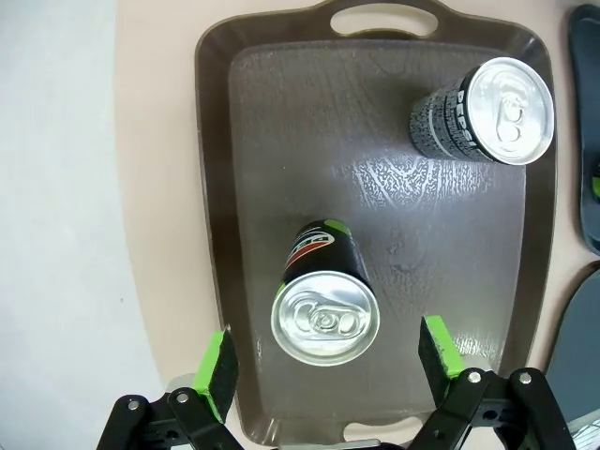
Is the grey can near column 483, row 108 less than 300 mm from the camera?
yes
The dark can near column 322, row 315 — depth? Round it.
approx. 16 cm
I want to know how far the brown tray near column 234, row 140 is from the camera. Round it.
approx. 25 cm
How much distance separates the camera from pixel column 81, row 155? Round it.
approx. 26 cm
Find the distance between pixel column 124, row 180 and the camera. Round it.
approx. 26 cm
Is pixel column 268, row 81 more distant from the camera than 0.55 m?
no
